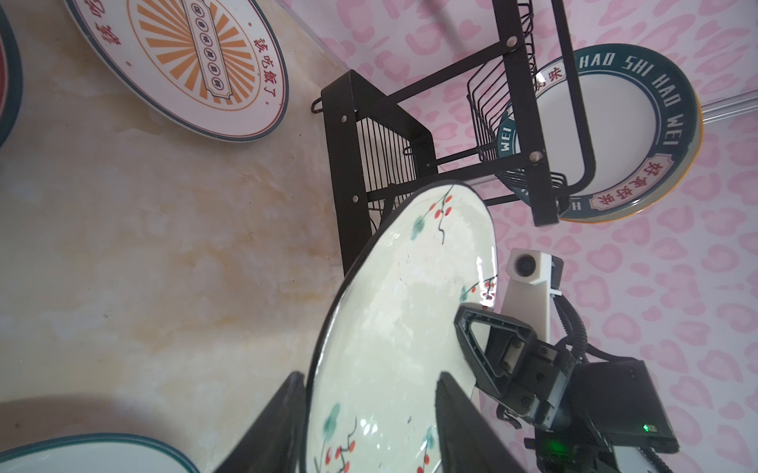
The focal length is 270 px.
Quick check: is the cream plate seen at (x=424, y=267) more than 21 mm off the gripper's aim line? True or false? true
Where the dish rack seen at (x=385, y=161) currently is, that's where the cream plate seen at (x=424, y=267) should go; what's the move in the camera's left/right, up/down and forward/back directions? Give it in mm. 3 left; 143 up; 319 forward
